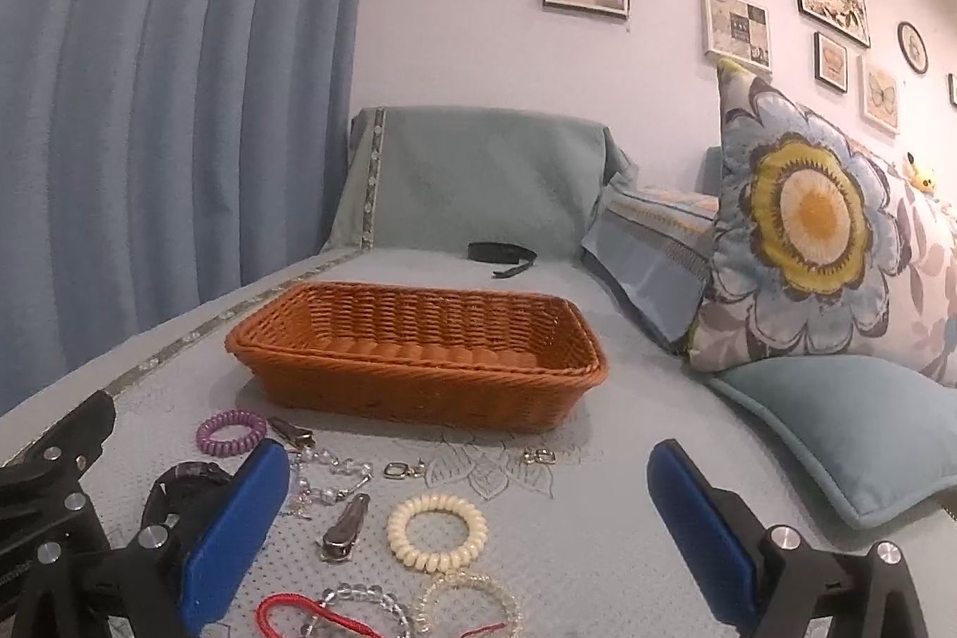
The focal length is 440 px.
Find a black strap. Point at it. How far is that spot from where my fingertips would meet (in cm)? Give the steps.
Where the fingertips would meet: pixel (475, 446), depth ≈ 12.9 cm
Black strap: pixel (483, 251), depth ≈ 114.0 cm
Forward = object depth − fingertip depth = 114.0 − 12.9 = 101.1 cm
Right of the fingertips ≈ 3.1 cm
Down from the fingertips ≈ -23.4 cm
Straight-line distance = √(forward² + right² + down²) = √(101.1² + 3.1² + (-23.4)²) = 103.8 cm
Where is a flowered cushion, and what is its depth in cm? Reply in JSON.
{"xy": [833, 254], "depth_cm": 35.2}
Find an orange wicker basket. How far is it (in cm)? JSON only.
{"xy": [409, 375], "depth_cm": 28.1}
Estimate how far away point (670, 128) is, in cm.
129.0
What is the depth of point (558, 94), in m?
1.29
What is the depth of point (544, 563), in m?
0.20
